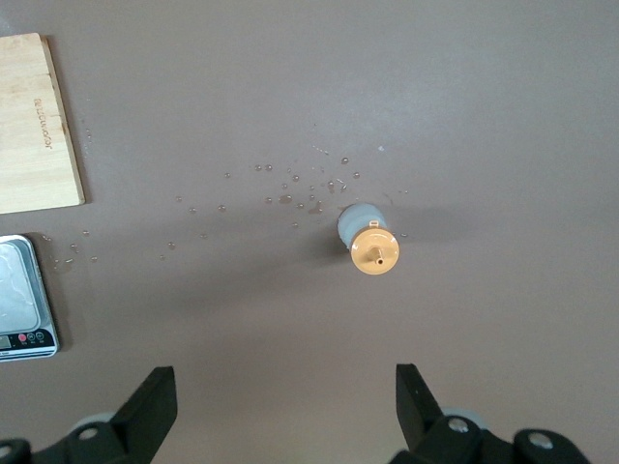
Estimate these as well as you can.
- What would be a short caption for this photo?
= Robot gripper above a wet grey surface
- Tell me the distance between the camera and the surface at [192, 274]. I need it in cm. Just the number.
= 59.2
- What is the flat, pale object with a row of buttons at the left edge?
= It looks like a digital kitchen scale.
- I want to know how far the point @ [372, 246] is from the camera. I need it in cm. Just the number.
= 40.9
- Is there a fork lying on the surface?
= No, there is no fork in view.
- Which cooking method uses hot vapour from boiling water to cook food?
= Steaming
